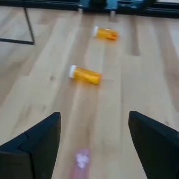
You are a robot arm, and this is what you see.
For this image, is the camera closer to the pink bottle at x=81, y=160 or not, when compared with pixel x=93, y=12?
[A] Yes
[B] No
[A] Yes
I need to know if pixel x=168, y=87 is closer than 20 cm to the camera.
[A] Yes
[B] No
[B] No
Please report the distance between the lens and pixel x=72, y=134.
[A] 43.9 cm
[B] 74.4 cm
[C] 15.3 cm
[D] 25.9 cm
[D] 25.9 cm
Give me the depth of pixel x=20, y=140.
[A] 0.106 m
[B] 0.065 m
[B] 0.065 m
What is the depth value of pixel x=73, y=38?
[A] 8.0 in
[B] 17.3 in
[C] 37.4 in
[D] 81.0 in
[B] 17.3 in
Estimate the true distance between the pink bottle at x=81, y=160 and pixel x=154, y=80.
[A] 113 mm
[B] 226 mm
[B] 226 mm
